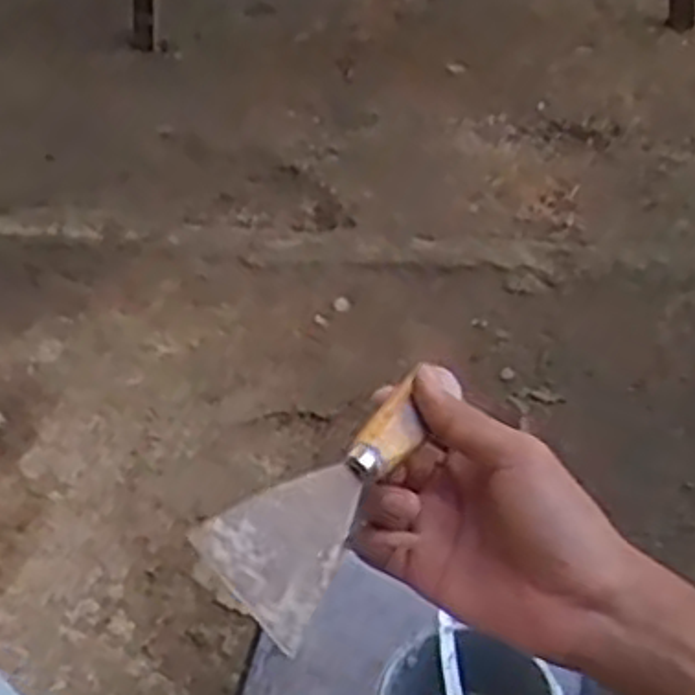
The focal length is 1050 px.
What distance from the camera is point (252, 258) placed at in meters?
2.235

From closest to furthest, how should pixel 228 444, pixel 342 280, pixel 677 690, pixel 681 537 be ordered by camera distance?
pixel 677 690 → pixel 681 537 → pixel 228 444 → pixel 342 280

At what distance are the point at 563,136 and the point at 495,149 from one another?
145mm

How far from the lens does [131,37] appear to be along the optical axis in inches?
108.58

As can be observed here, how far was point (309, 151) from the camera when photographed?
98.58 inches

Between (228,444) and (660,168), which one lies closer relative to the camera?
(228,444)

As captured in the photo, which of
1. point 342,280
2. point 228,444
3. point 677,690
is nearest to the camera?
point 677,690

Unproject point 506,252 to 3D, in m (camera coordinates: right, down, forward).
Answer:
(0.330, -0.195, 2.201)

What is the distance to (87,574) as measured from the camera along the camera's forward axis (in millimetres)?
1784

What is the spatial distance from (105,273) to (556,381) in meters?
0.957

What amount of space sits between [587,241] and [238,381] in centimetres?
76.5

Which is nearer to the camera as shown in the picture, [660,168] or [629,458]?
[629,458]

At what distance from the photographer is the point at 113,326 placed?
2134mm

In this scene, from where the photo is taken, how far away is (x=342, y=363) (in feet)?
6.770

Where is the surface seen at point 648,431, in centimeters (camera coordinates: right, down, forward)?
(54.3, 15.1, 188.3)

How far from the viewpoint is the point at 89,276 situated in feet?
7.263

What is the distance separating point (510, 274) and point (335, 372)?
1.391ft

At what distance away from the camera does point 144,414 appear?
2.019m

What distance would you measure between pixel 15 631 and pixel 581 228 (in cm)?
132.7

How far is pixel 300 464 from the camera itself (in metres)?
1.941

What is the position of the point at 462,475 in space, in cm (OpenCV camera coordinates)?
(5.4, 6.0, 48.7)

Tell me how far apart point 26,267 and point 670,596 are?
78.86 inches

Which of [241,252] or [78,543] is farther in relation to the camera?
[241,252]
